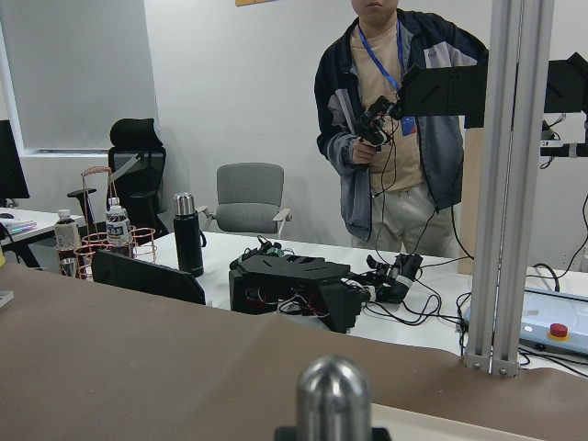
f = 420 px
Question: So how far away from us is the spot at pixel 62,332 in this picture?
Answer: 0.76 meters

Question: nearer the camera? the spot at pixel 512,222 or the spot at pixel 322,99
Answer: the spot at pixel 512,222

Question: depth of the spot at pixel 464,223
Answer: 1.14 meters

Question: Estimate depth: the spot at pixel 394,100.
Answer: 1.44 meters

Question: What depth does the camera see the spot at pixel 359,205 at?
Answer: 1.61 meters

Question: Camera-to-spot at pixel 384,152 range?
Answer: 1.52 meters

